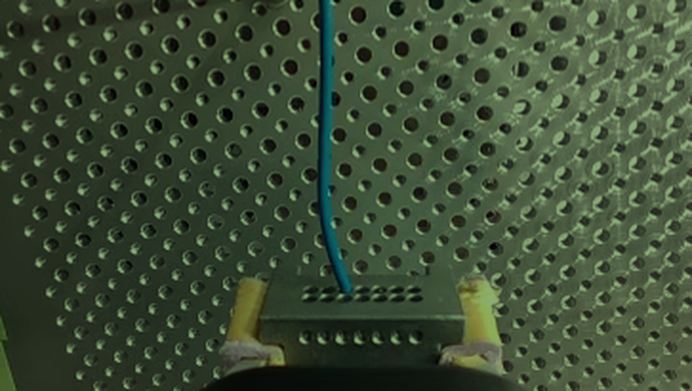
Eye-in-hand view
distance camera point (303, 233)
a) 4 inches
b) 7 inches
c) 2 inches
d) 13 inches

d

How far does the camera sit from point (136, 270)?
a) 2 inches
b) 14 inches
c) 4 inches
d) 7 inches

b

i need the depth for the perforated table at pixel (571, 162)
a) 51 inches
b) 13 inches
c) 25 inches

b

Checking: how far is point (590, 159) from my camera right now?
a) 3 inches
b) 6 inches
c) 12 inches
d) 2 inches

c

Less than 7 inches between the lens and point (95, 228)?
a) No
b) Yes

a

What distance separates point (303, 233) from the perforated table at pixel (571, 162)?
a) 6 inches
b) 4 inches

a

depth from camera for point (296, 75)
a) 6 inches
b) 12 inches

b

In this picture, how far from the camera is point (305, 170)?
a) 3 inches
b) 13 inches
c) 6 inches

b

